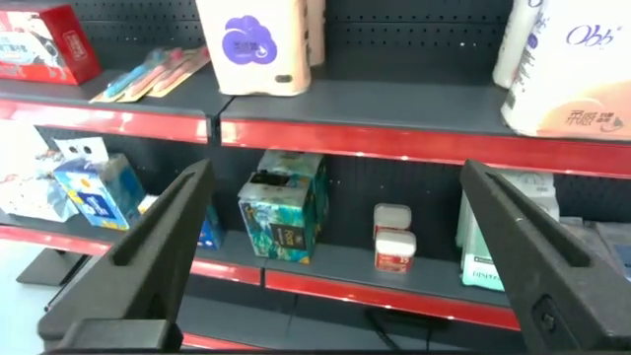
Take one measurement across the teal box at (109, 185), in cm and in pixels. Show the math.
True span: about 16.5 cm
Edge pixels: (78, 208), (131, 169)
Span in the image = sqrt((131 - 78)^2 + (208 - 169)^2) = 66 px
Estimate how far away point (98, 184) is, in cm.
71.4
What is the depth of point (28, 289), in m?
1.204
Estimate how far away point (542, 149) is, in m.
0.399
